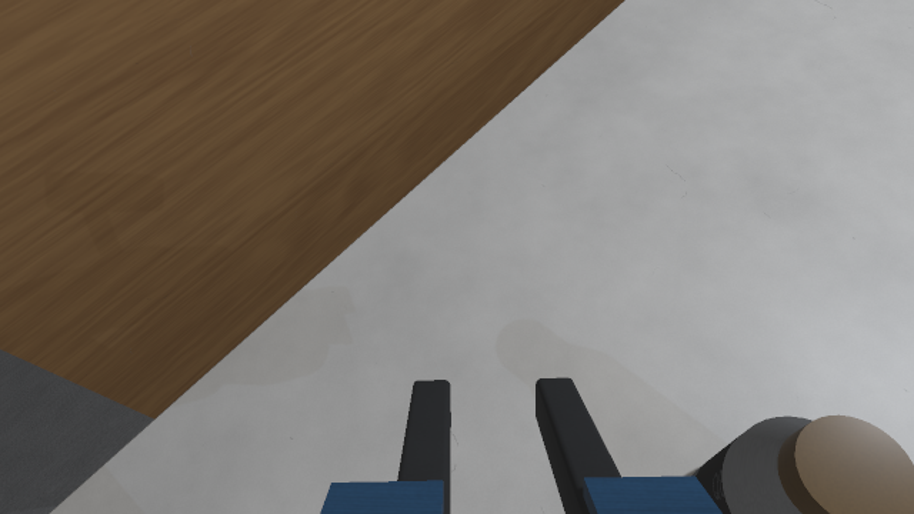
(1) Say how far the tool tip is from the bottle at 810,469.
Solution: 9.0 cm
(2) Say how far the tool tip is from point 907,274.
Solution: 26.2 cm
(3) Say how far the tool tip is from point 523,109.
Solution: 27.9 cm
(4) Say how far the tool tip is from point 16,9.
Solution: 42.7 cm
